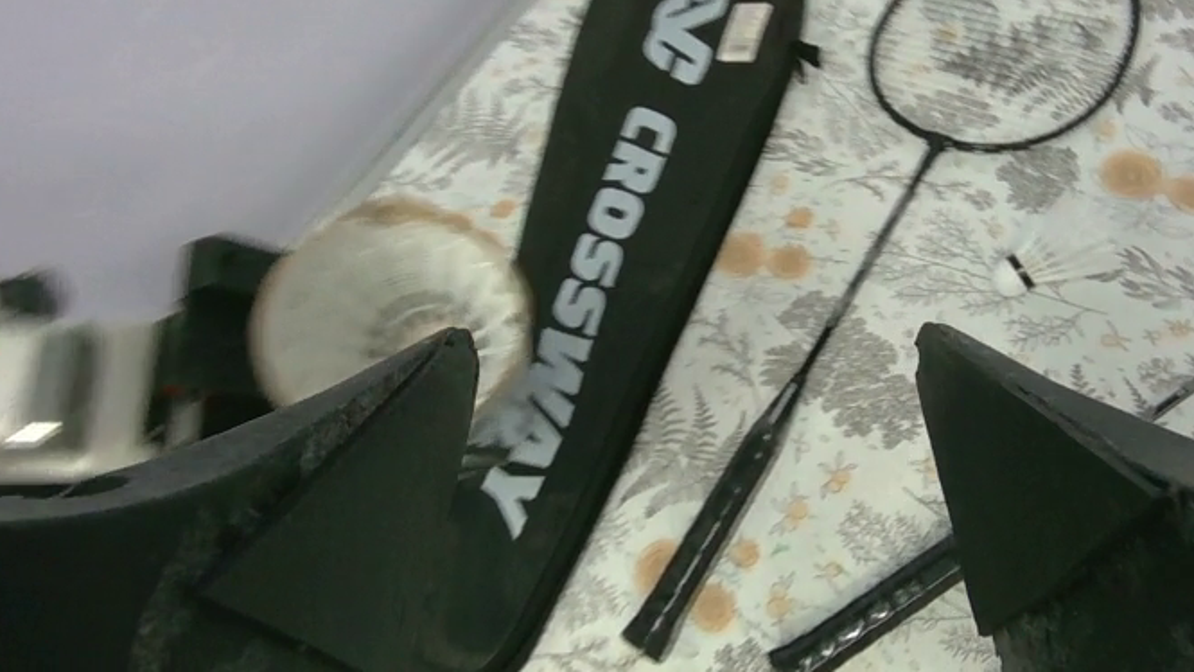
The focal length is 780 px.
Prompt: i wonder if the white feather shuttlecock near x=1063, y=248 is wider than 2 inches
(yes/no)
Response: Yes.

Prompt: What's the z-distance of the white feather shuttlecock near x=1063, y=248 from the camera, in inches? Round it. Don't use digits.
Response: Twenty-one inches.

